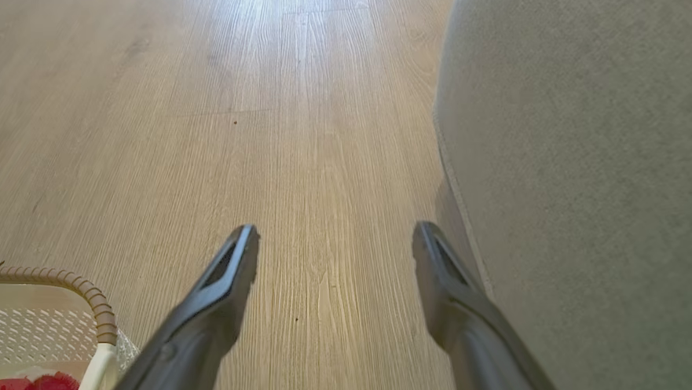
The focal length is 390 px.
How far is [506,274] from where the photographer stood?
0.26 meters

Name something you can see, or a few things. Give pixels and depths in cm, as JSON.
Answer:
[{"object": "grey-green seat", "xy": [615, 125], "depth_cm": 15.9}]

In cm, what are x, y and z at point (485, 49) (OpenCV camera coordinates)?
(9.8, -10.1, 27.0)

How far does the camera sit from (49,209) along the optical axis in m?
0.51

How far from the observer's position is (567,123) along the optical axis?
0.614 ft

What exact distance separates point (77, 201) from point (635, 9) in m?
0.61

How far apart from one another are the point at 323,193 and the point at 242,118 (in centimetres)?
20.4

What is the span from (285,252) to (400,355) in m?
0.17

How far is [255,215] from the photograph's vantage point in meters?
0.50

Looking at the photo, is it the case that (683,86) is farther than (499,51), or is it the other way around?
(499,51)

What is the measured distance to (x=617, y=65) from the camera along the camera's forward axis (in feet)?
0.52

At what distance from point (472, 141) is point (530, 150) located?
8.3cm

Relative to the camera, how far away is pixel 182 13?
0.83 meters

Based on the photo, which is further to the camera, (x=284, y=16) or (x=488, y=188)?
(x=284, y=16)

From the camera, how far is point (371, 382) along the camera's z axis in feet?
1.24

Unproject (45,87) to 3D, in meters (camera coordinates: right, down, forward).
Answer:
(-0.555, -0.197, 0.680)

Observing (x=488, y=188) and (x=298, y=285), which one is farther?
(x=298, y=285)

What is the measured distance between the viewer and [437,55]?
0.70 m
